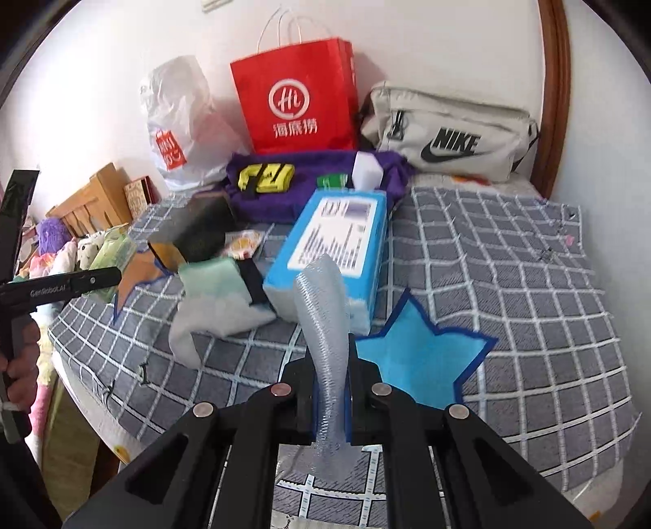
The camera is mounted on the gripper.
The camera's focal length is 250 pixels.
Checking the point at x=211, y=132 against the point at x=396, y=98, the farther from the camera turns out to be the point at x=211, y=132.
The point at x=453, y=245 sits 28.0 cm from the camera.
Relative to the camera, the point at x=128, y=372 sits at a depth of 20.8 cm.
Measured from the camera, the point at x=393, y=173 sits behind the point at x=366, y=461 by 22.4 cm.
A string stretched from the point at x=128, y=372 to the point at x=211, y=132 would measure 47.9 cm.
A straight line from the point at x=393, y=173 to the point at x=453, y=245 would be 16.2 cm long.
